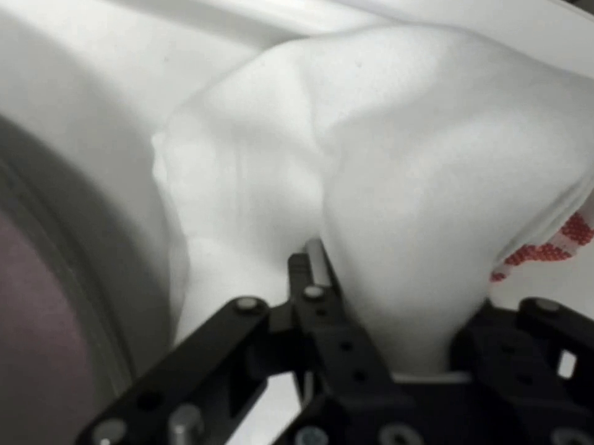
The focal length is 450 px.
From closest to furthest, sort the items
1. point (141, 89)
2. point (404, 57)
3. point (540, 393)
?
point (540, 393) → point (404, 57) → point (141, 89)

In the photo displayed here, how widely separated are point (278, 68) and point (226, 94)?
0.021m

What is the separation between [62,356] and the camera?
0.636 ft

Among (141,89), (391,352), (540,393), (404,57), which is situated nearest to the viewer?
(540,393)

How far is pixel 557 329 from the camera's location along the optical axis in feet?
0.366

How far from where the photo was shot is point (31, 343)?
0.636ft

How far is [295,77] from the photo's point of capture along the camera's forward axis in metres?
0.158

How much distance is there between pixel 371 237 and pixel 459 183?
29 millimetres

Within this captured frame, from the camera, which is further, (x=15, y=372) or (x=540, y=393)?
(x=15, y=372)

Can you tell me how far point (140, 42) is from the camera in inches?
6.83

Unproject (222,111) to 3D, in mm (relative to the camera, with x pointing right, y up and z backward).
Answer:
(-27, 41, -165)

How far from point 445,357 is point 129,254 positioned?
0.437 feet

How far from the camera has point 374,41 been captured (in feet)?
0.494

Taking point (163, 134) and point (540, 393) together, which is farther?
point (163, 134)

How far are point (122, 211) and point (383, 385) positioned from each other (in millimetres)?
141

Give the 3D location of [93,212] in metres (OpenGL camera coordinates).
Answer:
(-0.085, 0.004, -0.186)

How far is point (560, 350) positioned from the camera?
11.1 centimetres

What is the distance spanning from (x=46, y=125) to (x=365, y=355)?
0.160m

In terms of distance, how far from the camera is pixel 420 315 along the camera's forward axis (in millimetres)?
120

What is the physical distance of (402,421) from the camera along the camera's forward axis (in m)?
0.075

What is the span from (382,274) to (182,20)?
0.398 ft

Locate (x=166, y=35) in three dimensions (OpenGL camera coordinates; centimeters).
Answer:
(-5.0, 7.2, -17.3)

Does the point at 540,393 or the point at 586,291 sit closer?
the point at 540,393
